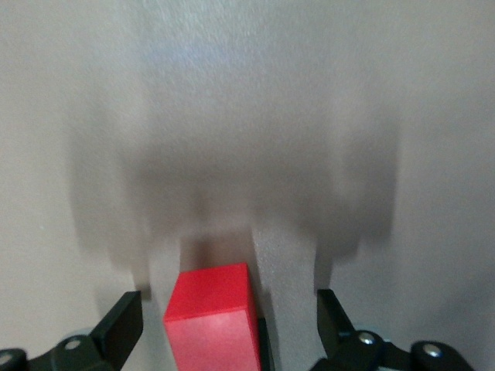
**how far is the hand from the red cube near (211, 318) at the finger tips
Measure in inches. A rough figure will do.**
2 in

